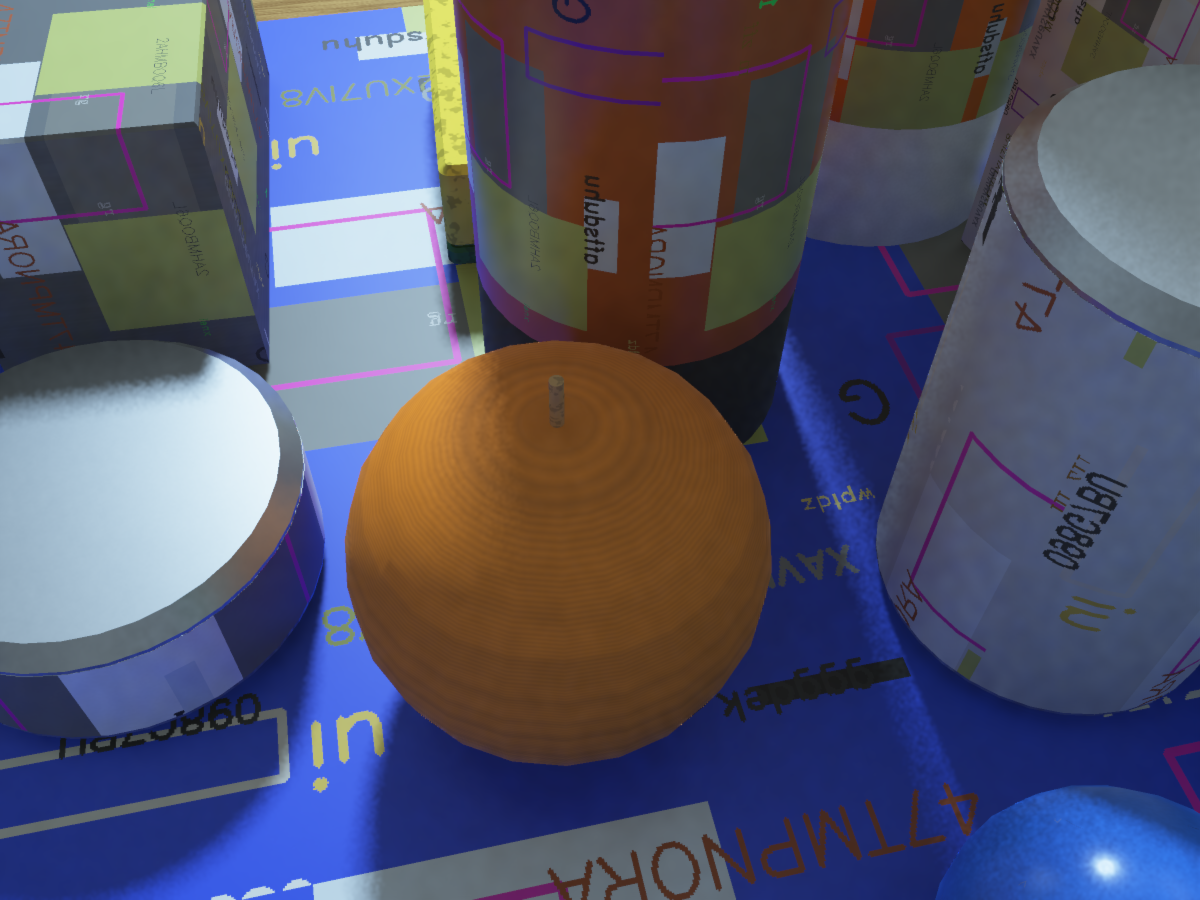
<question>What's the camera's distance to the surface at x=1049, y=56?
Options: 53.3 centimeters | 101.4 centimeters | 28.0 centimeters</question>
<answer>28.0 centimeters</answer>
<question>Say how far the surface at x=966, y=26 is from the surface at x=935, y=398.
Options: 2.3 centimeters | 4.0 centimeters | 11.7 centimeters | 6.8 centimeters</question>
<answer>11.7 centimeters</answer>
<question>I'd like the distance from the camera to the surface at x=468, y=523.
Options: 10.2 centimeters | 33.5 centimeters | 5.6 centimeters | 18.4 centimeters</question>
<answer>18.4 centimeters</answer>
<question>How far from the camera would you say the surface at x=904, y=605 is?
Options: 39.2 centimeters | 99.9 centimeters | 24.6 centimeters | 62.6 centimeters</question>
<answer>24.6 centimeters</answer>
